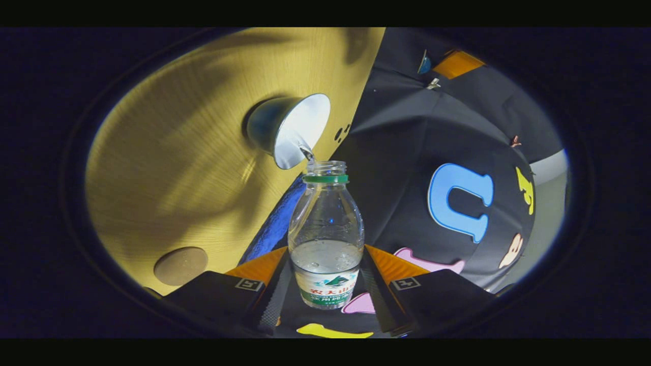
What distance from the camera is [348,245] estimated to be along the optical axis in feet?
0.38

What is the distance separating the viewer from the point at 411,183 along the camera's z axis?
2.039 feet

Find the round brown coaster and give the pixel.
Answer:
(180, 265)

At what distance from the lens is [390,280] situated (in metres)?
0.08

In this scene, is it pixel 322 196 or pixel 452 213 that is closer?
pixel 322 196

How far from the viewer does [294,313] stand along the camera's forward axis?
1.549 feet

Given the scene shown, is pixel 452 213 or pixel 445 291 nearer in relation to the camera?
pixel 445 291

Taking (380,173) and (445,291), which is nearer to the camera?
(445,291)

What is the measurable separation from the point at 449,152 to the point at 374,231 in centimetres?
51.9

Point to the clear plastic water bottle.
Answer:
[326,223]

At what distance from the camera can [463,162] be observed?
527 mm

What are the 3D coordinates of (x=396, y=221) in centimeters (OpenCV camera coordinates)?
(27.8, 9.3, 56.9)

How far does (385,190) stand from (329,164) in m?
0.60

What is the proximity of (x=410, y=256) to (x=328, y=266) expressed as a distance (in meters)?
0.51

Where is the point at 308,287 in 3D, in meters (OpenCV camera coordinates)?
(-0.011, 0.085, 0.122)

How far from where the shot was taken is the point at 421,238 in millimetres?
504

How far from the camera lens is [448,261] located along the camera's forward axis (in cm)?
42.4

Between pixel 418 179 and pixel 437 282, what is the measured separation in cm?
65.7

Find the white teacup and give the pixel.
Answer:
[292, 129]

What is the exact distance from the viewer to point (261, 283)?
78mm
